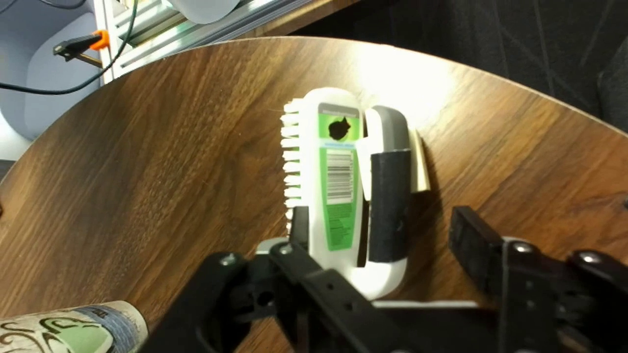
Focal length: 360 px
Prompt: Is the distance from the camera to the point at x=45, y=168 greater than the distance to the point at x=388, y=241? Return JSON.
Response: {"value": true}

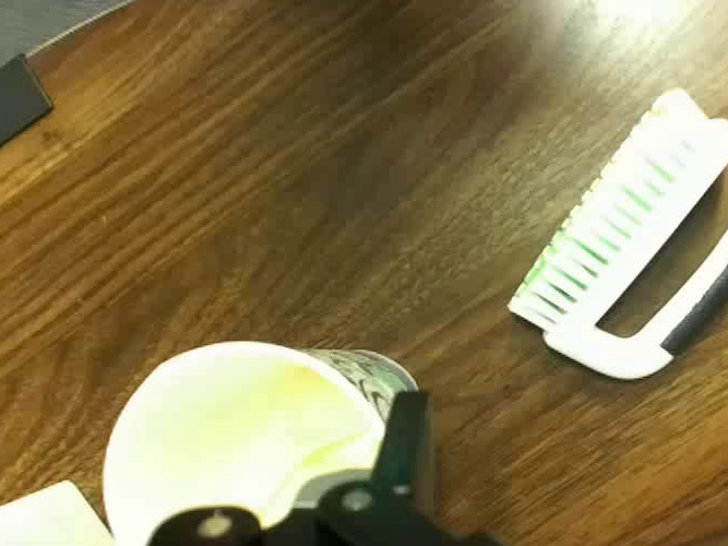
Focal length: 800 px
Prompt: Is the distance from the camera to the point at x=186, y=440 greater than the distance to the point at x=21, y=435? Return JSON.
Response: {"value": false}

